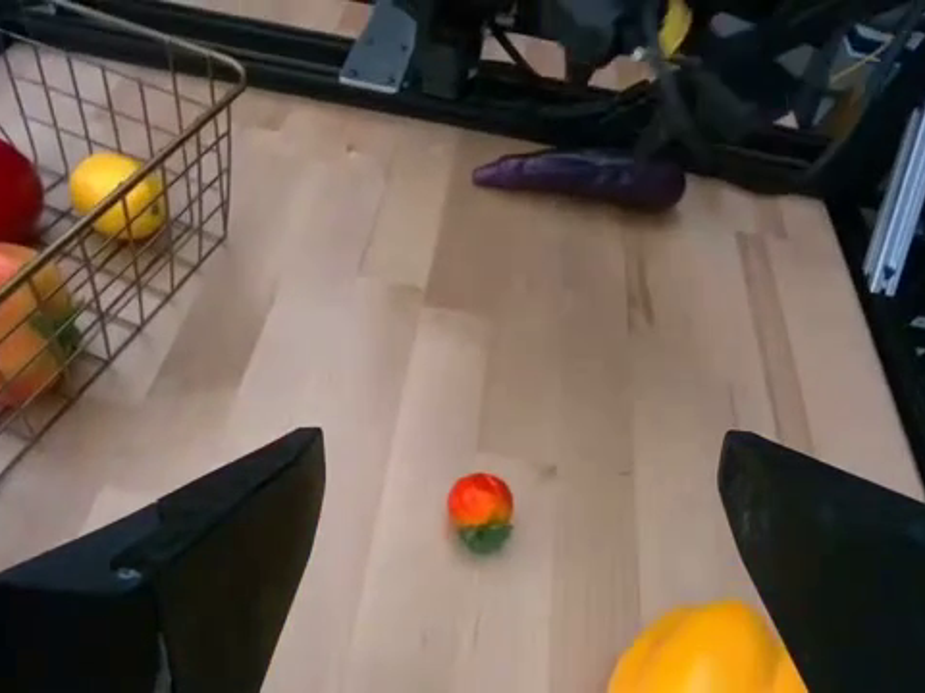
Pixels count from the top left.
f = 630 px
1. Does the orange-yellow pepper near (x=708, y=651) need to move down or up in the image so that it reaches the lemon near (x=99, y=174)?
Up
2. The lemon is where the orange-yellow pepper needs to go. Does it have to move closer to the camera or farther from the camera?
Farther
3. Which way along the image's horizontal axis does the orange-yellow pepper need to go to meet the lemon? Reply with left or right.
Left
